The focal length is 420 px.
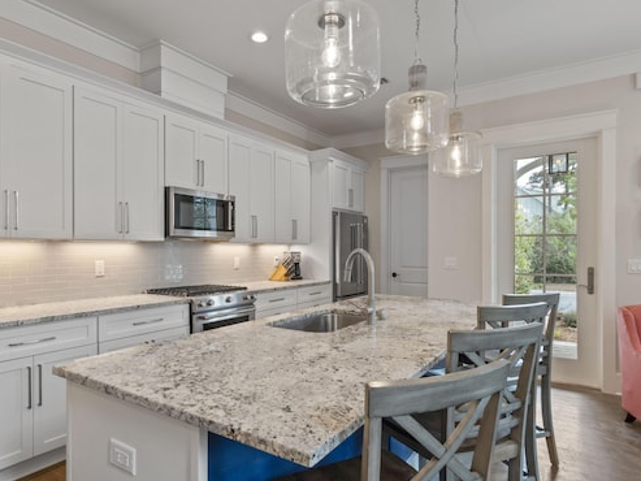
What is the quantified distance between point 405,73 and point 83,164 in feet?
9.72

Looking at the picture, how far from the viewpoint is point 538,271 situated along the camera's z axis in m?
4.23

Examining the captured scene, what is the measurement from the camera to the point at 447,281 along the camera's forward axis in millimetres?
4676

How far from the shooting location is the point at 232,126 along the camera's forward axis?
4.01m

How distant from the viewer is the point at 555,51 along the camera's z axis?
3.75 metres

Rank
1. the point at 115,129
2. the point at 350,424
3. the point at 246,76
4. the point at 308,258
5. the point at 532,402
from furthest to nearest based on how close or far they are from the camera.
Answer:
the point at 308,258 → the point at 246,76 → the point at 115,129 → the point at 532,402 → the point at 350,424

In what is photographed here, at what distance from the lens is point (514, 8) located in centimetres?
302

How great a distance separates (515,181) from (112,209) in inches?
149

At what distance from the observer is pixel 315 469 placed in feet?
4.16

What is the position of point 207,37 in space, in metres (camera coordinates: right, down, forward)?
(-0.90, -1.61, 3.25)

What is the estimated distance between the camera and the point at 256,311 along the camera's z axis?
389 cm

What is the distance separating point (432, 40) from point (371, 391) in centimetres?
337

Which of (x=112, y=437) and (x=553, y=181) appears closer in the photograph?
(x=112, y=437)

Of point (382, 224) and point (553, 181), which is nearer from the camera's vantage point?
point (553, 181)

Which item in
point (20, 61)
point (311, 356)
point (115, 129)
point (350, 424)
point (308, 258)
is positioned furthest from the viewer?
point (308, 258)

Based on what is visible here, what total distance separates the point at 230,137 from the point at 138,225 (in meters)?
1.37

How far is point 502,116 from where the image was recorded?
440 cm

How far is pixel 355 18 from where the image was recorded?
1616mm

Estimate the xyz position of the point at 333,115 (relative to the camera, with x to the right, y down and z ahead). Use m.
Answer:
(0.15, -1.56, 5.20)

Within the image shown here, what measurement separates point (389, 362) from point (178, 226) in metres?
2.45

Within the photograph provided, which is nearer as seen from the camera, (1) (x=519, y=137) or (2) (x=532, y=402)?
(2) (x=532, y=402)

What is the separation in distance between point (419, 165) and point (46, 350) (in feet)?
15.1

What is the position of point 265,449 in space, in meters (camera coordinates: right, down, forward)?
(-0.12, 0.44, 0.88)
